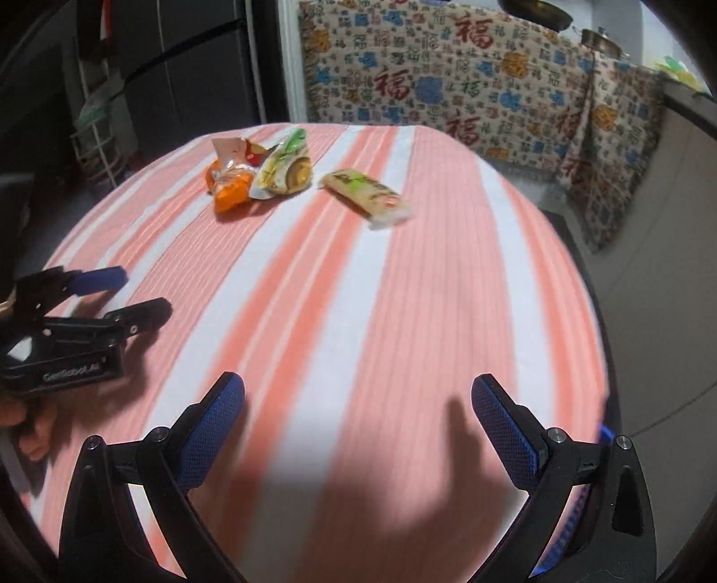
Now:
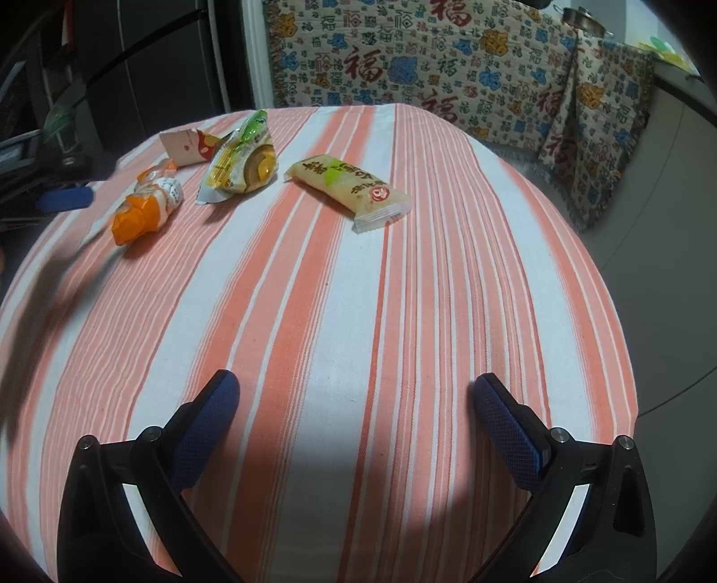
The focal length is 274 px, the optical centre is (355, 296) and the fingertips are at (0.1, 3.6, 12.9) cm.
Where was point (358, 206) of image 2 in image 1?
[374, 210]
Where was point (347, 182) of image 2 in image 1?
[367, 191]
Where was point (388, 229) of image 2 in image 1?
[396, 230]
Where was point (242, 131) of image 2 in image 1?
[286, 144]
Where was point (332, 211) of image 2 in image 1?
[354, 213]
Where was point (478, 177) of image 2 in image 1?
[478, 193]
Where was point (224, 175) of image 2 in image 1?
[270, 178]
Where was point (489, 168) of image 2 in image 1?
[490, 186]
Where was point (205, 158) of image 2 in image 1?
[250, 164]
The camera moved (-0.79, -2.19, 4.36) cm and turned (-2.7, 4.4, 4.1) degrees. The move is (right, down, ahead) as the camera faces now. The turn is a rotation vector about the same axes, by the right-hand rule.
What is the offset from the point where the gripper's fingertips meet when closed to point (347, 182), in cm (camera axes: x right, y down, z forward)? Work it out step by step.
In image 1: (367, 191)
Lens distortion: too large to triangulate
Depth: about 16.4 cm
Right of the camera: about -0.5 cm
Down from the camera: about -7.3 cm
From the fingertips = (right, down, depth) - fingertips = (-0.5, -7.3, 16.4) - (0.1, 3.6, 12.9) = (-0.6, -10.9, 3.5) cm
Would closing now pinch that exact spot? no
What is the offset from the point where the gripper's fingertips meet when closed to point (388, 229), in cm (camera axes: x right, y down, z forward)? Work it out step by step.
In image 1: (396, 230)
Lens distortion: small
Without the rotation = (396, 230) rotated by (2.7, -4.4, -4.1) degrees = (370, 215)
Shift in x = 370 - 388 = -18 px
Pixels from centre = 370 - 355 = 15 px
Depth = (focal length * move right - pixels from centre * move ahead) / shift = (274 * (-0.79) - 15 * 4.36) / (-18) = (-216.46 - 65.4) / (-18) = -281.86 / (-18) = 15.7 cm
Right of the camera = (x - centre x) * depth / focal length = (388 - 355) * 15.7 / 274 = 1.9 cm
Down from the camera = (y - centre y) * depth / focal length = (229 - 296) * 15.7 / 274 = -3.8 cm
From the fingertips = (right, down, depth) - fingertips = (1.9, -3.8, 15.7) - (0.1, 3.6, 12.9) = (1.8, -7.4, 2.8) cm
Would closing now pinch that exact spot? no
